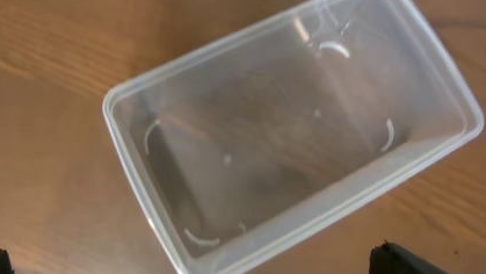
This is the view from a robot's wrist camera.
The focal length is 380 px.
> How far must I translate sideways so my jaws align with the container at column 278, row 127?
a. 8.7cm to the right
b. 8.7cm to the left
a
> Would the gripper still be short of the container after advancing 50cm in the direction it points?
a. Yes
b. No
b
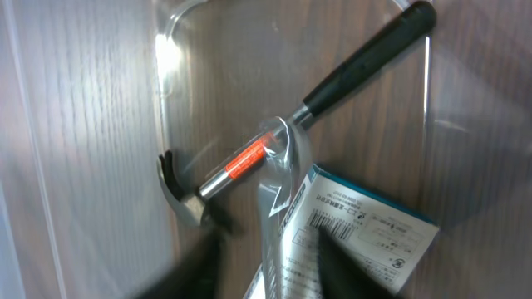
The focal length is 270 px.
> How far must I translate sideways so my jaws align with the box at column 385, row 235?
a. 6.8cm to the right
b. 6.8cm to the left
a
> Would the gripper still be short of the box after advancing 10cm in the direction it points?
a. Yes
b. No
b
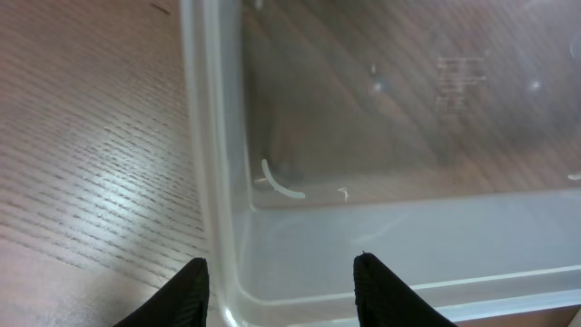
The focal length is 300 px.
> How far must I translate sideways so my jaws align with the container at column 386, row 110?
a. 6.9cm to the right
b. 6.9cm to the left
a
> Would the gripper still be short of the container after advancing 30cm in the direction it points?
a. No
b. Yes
a
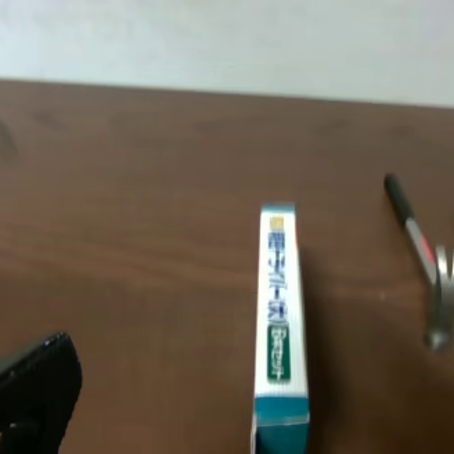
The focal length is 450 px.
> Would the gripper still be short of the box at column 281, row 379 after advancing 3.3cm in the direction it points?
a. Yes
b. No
a
